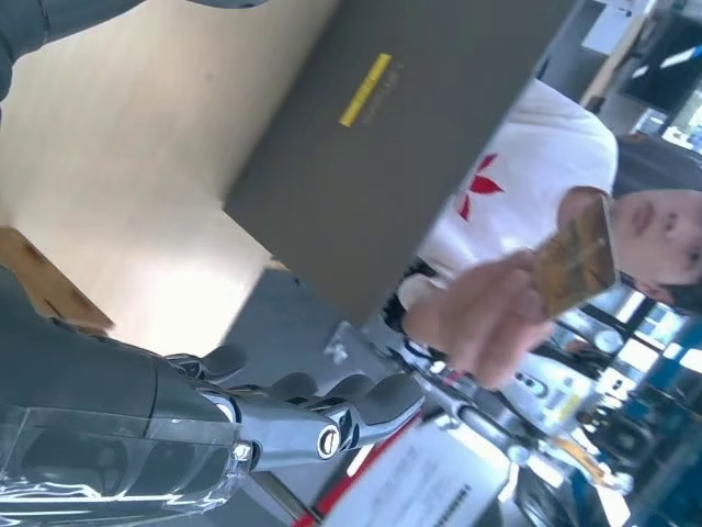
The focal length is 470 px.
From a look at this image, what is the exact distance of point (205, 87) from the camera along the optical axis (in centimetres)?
43.0

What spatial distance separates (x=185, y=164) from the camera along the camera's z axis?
0.468 metres

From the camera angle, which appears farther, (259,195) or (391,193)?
(259,195)

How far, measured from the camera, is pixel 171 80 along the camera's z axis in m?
0.397

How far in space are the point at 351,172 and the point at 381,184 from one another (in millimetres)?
38

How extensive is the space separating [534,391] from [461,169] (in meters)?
1.670

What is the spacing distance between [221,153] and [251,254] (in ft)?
0.646

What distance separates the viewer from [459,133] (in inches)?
14.62

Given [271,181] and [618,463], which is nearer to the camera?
[271,181]

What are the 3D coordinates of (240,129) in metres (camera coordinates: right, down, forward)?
(-0.119, -0.145, 0.500)

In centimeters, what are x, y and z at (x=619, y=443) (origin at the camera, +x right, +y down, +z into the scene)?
(93.6, 63.1, 173.0)

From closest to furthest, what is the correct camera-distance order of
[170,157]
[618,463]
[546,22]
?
[546,22] → [170,157] → [618,463]

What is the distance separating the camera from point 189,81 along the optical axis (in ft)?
1.352

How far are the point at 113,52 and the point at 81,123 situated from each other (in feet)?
0.197

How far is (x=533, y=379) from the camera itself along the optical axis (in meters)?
1.833

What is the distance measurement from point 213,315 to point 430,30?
0.464 metres

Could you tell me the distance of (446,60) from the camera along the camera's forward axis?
1.299 feet

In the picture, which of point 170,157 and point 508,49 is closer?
point 508,49

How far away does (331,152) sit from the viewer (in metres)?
0.448

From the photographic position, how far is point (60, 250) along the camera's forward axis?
39.9cm

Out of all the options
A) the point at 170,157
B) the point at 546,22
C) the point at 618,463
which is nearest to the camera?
the point at 546,22

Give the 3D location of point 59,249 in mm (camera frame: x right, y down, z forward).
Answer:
(-259, -12, 396)

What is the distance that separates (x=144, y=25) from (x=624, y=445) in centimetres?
194.7
